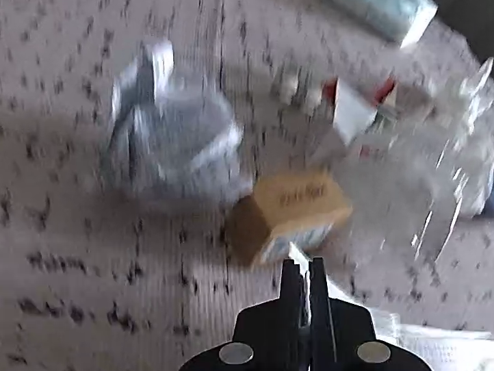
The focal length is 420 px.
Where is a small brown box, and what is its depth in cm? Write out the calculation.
Pixel: (293, 207)
Opposite edges: (229, 236), (341, 191)
Size in the image = sqrt((341 - 229)**2 + (236 - 191)**2) = 121 px
Physical size ~ 5.5 cm
Distance from the camera = focal length * physical size / size in the image = 420 * 5.5 / 121 = 19.1 cm
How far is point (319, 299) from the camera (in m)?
0.101
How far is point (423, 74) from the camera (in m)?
0.453
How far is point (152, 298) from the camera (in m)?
0.153
